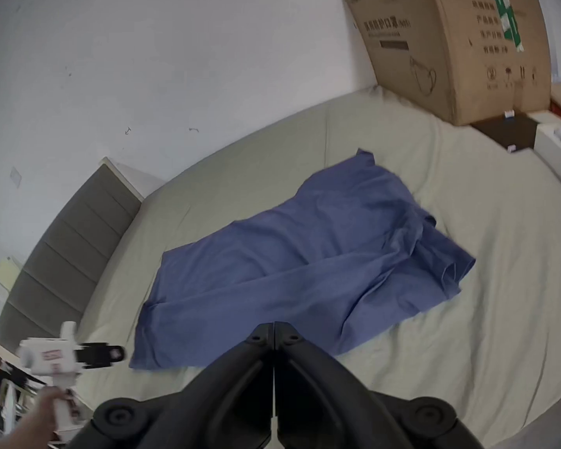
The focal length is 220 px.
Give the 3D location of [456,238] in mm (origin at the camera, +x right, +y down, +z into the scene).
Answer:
(271, 18, 274)

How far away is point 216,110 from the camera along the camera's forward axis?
3.171ft

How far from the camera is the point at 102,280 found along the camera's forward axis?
770 mm

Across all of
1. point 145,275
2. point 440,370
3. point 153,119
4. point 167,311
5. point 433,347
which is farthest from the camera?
point 153,119

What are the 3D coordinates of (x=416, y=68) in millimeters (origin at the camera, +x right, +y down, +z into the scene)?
(423, -483, 491)

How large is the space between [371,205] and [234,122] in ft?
2.876

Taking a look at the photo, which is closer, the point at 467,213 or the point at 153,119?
the point at 467,213

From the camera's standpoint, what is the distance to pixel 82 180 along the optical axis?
1137 millimetres

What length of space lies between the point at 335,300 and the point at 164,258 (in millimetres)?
516

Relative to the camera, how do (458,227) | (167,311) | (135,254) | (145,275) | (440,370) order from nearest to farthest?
1. (440,370)
2. (458,227)
3. (167,311)
4. (145,275)
5. (135,254)

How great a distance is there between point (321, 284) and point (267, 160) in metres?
0.501

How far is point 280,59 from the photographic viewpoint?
0.816m

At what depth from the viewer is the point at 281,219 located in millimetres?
448

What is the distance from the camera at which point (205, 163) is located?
1.030 m

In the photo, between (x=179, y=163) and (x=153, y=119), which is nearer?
(x=153, y=119)

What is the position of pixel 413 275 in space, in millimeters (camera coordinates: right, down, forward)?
(185, 69, 267)

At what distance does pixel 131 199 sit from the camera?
3.819ft

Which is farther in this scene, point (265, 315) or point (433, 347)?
point (265, 315)

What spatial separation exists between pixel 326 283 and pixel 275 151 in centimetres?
55.2

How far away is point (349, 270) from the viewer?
0.317 metres

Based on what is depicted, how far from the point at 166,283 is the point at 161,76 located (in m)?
0.958

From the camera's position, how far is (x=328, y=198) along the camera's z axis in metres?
0.434

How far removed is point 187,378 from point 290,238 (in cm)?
32.1
